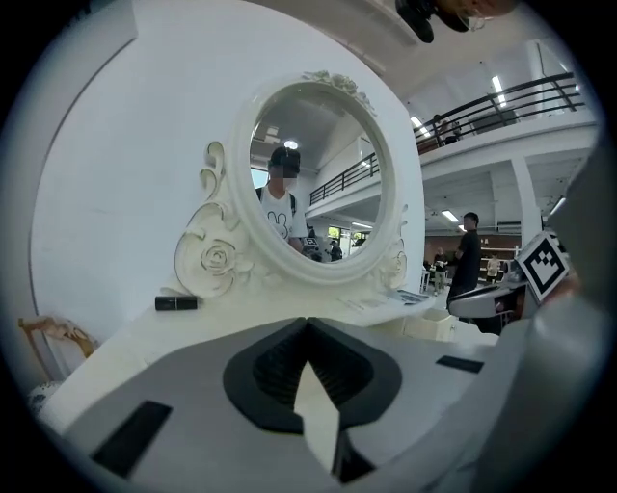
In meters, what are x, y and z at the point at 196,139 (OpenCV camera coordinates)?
(-0.222, -0.208, 0.210)

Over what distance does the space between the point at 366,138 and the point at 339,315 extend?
0.592m

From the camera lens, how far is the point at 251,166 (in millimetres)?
263

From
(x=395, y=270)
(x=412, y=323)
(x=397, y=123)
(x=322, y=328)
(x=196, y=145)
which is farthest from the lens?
(x=397, y=123)

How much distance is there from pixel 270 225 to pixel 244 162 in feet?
0.441

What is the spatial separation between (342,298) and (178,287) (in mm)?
358

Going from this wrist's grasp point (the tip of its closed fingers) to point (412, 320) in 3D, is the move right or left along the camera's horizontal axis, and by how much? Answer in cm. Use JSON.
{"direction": "right", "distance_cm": 27.3}

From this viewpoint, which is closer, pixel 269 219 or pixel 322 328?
pixel 322 328

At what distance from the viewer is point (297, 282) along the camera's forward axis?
30.4cm

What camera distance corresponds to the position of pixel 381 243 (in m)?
0.396

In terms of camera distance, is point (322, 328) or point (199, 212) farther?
point (199, 212)

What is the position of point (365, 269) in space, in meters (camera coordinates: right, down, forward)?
(0.156, 0.070, 0.369)

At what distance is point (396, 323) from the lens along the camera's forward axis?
33.7 centimetres

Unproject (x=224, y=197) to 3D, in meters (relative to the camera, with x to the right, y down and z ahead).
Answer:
(-0.152, -0.083, 0.239)

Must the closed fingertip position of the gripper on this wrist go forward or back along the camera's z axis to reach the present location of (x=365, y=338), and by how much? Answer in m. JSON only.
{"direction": "back", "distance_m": 0.040}

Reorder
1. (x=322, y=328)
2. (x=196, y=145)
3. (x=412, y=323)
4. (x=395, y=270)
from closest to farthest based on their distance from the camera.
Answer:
(x=322, y=328) → (x=196, y=145) → (x=412, y=323) → (x=395, y=270)

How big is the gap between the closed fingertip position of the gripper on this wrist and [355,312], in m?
0.213

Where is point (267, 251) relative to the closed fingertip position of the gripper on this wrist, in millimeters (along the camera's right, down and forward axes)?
(-83, -37, 158)

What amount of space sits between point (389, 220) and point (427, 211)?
4667 millimetres

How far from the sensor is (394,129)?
0.539 meters

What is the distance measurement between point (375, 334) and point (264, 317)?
25.3 centimetres

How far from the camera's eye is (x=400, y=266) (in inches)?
16.74

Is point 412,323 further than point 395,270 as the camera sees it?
No

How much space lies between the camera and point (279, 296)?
0.953 ft

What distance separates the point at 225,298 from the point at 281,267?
0.126 meters

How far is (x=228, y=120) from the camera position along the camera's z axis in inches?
8.97

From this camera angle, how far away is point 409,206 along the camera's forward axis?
1.812ft
